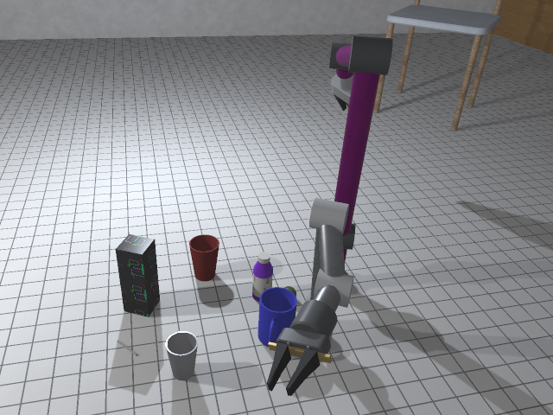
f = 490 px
Input: For this image, determine the depth of the cup at (x=185, y=361). Round it.
Output: approximately 99 centimetres
Input: Is it the mug at (x=276, y=319) or the surface at (x=421, y=138) that's farther from the camera?
Output: the surface at (x=421, y=138)
Input: Which is nearer to us in this shot, the surface at (x=153, y=279) or the surface at (x=26, y=176)?
Output: the surface at (x=153, y=279)
Input: What's the distance from my viewpoint to the box at (x=138, y=274)? Round it.
Output: approximately 111 centimetres
